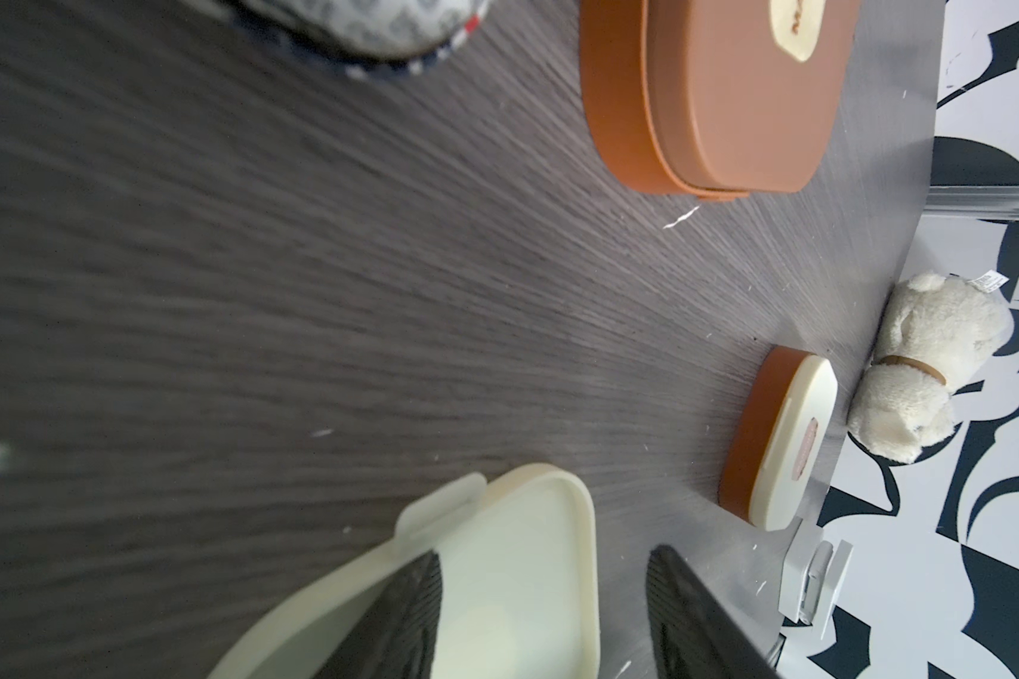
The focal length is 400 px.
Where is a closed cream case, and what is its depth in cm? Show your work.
Location: (782, 439)
Endpoints: (748, 522), (808, 352)
Apparent span = √((808 - 748)² + (522 - 352)²) = 180 px
Physical span ≈ 10.1 cm
Depth = focal length × physical span / apparent span = 400 × 10.1 / 180 = 22.4 cm
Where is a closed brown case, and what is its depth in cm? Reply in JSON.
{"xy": [726, 92], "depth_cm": 9.0}
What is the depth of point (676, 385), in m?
0.17
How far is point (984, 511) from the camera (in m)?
0.56
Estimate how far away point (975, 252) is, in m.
0.61
